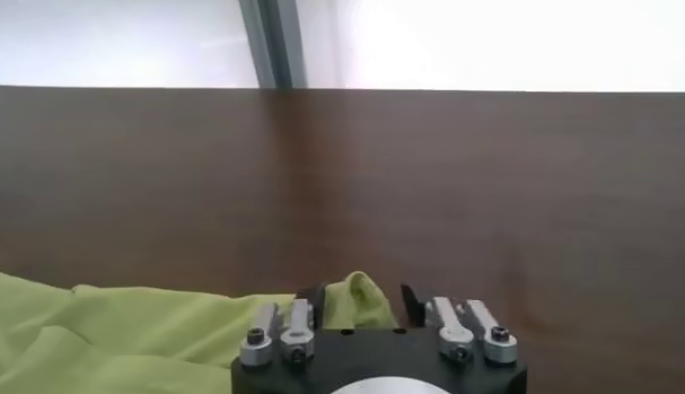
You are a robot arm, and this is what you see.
[INFO] distance camera to point (126, 375): 21.7 centimeters
[INFO] sensor-to-point (3, 145) distance: 52.3 centimeters
[INFO] point (347, 116)/point (558, 151) closer to camera: point (558, 151)
